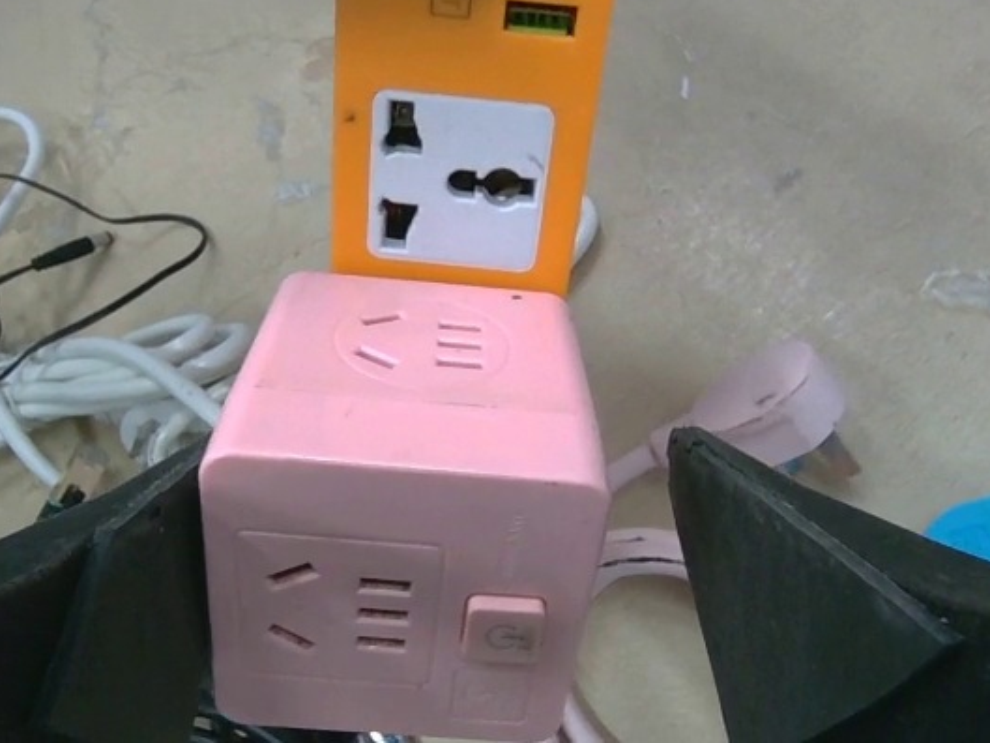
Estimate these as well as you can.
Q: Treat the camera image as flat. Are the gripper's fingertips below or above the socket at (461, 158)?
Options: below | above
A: below
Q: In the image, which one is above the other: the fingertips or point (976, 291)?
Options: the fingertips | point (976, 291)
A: point (976, 291)
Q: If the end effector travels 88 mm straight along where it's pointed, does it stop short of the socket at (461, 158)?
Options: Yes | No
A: No
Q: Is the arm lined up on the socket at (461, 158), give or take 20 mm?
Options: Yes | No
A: No
